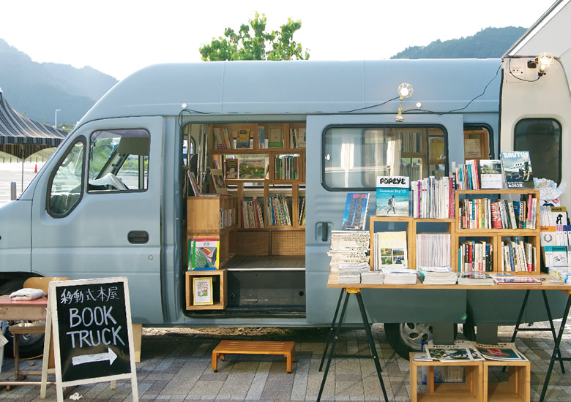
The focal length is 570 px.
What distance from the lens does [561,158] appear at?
5.32m

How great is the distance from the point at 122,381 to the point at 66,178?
206 centimetres

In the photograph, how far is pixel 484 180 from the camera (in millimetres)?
4750

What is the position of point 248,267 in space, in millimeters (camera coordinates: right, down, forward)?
(-403, 722, 6188)

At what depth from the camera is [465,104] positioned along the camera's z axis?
538 cm

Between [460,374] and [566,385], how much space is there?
0.98 metres

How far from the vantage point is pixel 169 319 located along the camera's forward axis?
5.63m

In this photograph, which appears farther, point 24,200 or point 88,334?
point 24,200

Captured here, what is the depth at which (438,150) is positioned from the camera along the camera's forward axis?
543 cm

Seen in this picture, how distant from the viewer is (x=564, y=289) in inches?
171

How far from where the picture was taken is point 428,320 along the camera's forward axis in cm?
522

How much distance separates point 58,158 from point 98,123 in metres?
0.52

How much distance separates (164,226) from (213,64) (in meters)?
1.68

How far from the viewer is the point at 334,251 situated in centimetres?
491

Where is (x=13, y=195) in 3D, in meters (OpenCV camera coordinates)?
(-3.00, -0.06, 6.27)

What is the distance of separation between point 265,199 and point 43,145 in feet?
26.2

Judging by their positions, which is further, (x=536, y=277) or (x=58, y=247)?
(x=58, y=247)

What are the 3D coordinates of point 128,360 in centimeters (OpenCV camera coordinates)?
(-129, 132, 468)

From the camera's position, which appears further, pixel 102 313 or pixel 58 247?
pixel 58 247

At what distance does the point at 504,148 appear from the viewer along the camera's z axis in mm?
5172

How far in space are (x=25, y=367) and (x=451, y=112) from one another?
15.9 feet
